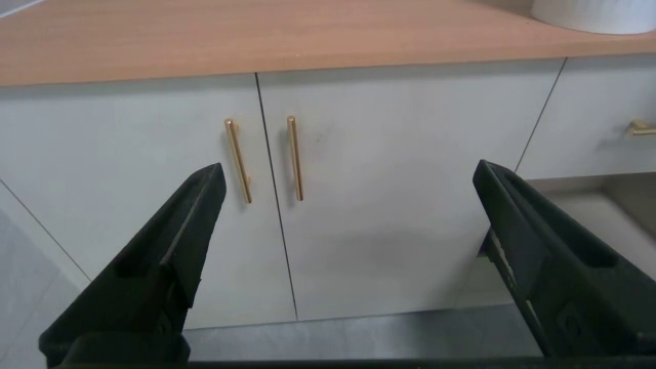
At what distance from the camera does the spot at (51, 249) appear in mm? A rough figure will do. Tell me briefly.

Around 493 mm.

What depth does the camera see the cabinet doors @ (292, 158) at in mm? A rough figure will do. Tell me briefly.

Roughly 403 mm.

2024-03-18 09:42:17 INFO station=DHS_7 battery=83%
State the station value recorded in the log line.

The station value is DHS_7.

Say whether the spot at (548, 63) is located less than 800 mm from the camera that shot this. True or false?

true

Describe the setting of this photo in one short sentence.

A low row of cabinets with a wooden top stands on a grey floor.

How far is the spot at (548, 63) located from the cabinet doors @ (292, 158) in mm? A rough figure will do. Tell me briefly.

Roughly 318 mm.

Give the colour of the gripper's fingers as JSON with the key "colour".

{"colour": "black"}

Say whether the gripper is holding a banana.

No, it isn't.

